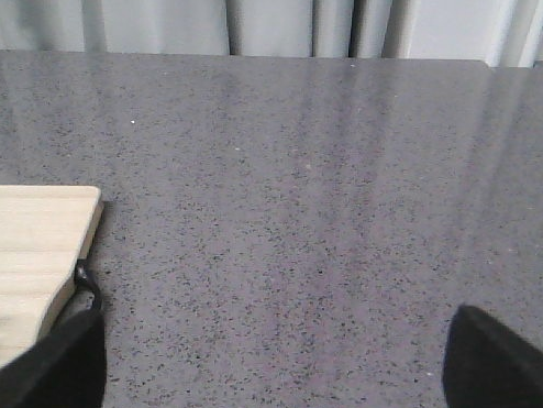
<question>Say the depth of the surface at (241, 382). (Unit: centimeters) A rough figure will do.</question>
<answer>Roughly 31 centimeters from the viewpoint.</answer>
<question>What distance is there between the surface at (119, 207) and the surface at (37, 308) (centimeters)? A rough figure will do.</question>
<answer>I get 13 centimeters.</answer>
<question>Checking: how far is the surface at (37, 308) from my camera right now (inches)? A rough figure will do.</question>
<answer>Roughly 13 inches.</answer>
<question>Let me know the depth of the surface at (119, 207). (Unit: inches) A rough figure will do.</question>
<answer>Somewhere near 17 inches.</answer>
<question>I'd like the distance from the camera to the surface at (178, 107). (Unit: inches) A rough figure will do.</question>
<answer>23 inches or so.</answer>
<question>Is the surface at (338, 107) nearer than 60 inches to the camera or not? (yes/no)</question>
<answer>Yes.</answer>
